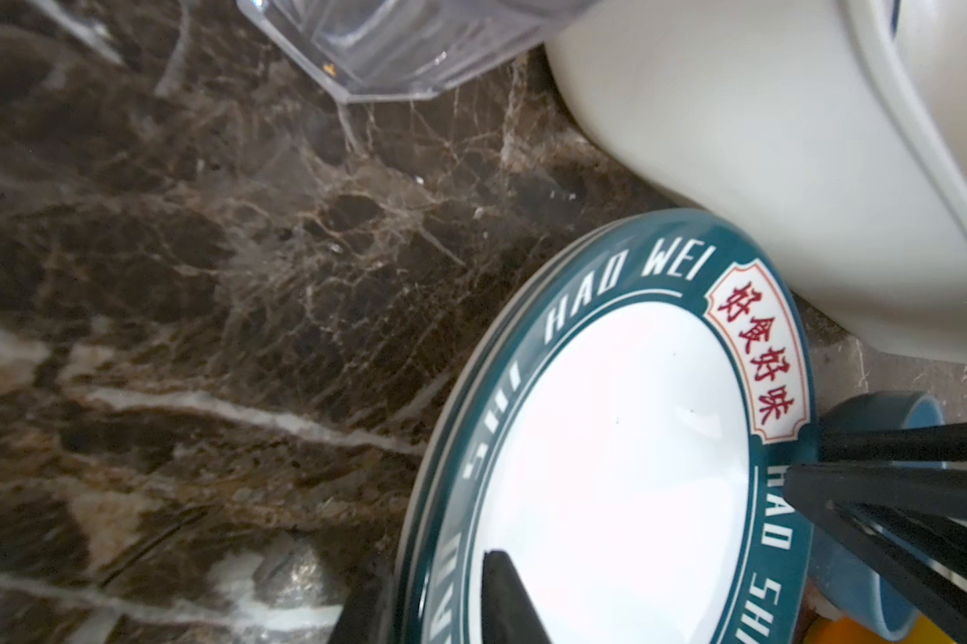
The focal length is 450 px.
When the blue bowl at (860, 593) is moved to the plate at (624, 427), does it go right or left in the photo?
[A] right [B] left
B
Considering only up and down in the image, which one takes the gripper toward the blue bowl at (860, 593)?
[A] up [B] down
B
